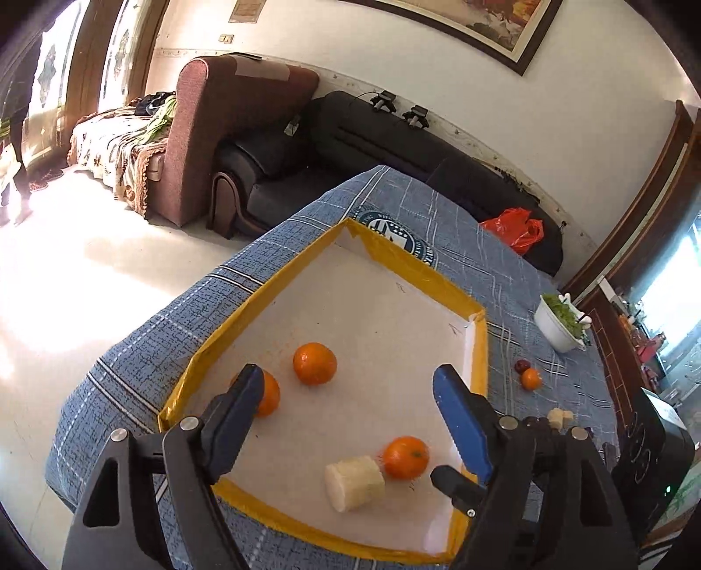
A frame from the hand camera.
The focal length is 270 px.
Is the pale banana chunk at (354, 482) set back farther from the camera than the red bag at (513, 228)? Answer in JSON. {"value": false}
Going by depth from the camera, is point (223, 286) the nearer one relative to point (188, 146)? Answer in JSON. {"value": true}
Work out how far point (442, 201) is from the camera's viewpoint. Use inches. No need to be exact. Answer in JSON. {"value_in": 26}
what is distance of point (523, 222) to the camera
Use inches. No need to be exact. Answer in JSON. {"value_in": 40}
